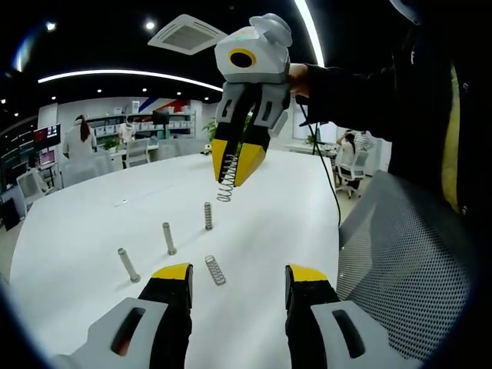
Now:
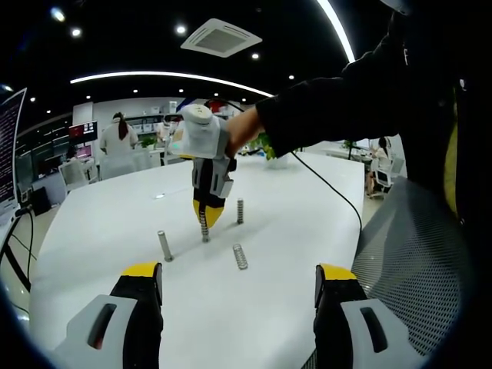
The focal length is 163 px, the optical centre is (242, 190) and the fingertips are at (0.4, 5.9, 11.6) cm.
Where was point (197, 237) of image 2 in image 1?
[162, 250]
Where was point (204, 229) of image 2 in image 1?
[169, 239]
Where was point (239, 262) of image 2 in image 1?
[215, 277]
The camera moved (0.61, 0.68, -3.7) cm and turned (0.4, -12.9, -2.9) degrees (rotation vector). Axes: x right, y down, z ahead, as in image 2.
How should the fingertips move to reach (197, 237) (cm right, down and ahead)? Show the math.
Match in image 1: (162, 250)
Lens distortion: too large to triangulate
Depth by eye ~ 31.6 cm
Right of the camera ~ -9.3 cm
Down from the camera ~ 9.7 cm
From the fingertips = (right, down, depth) - fingertips = (-9.3, 9.7, 31.6) - (0.4, 5.9, 11.6) = (-9.7, 3.8, 20.0) cm
Between the fingers? no
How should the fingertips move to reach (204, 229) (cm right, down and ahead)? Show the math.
Match in image 1: (169, 239)
Lens distortion: small
Without the rotation = (169, 239) rotated by (-0.4, 12.9, 2.9) degrees = (207, 234)
Shift in y = 234 - 229 = 5 px, too small to triangulate
Depth by eye ~ 29.6 cm
Right of the camera ~ -7.1 cm
Down from the camera ~ 7.3 cm
From the fingertips = (right, down, depth) - fingertips = (-7.1, 7.3, 29.6) - (0.4, 5.9, 11.6) = (-7.5, 1.4, 18.0) cm
Between the fingers? no
